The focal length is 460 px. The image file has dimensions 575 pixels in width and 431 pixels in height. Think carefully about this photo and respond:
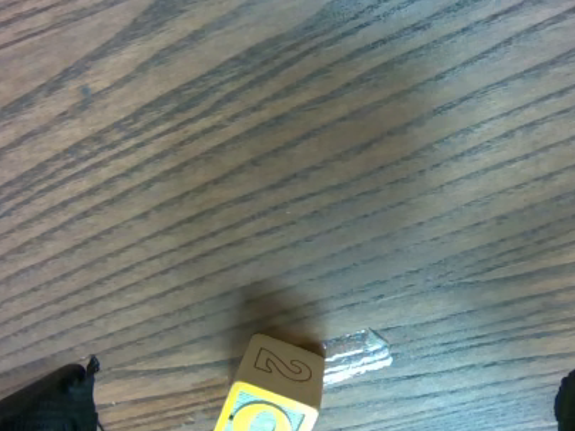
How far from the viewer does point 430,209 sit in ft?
0.50

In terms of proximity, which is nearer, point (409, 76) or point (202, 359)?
point (409, 76)

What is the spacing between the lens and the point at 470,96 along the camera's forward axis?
0.461 feet

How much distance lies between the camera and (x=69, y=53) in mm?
157

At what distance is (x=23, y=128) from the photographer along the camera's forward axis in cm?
16.7

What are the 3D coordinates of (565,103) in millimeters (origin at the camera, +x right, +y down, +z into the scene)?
(87, -35, 136)

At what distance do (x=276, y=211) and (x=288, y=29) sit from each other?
0.06 meters

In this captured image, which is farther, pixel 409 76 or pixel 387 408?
pixel 387 408

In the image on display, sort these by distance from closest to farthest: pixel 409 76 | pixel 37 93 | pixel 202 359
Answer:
pixel 409 76, pixel 37 93, pixel 202 359

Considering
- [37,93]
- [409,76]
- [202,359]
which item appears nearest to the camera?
[409,76]

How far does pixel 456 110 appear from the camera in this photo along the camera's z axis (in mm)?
142

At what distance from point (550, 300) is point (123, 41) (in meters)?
0.17

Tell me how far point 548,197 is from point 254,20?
0.364 feet

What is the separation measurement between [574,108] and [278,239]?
10.6 cm

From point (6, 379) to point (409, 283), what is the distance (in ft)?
0.56

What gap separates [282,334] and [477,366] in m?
0.07

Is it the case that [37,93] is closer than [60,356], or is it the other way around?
[37,93]

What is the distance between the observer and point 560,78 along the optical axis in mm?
135

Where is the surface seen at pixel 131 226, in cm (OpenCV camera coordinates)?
(-5.5, 0.4, 17.2)

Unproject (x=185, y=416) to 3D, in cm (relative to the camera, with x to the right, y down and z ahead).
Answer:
(-4.1, 8.3, 19.4)

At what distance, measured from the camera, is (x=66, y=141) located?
0.544ft

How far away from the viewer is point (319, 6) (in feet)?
0.46

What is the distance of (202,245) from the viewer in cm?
17.0
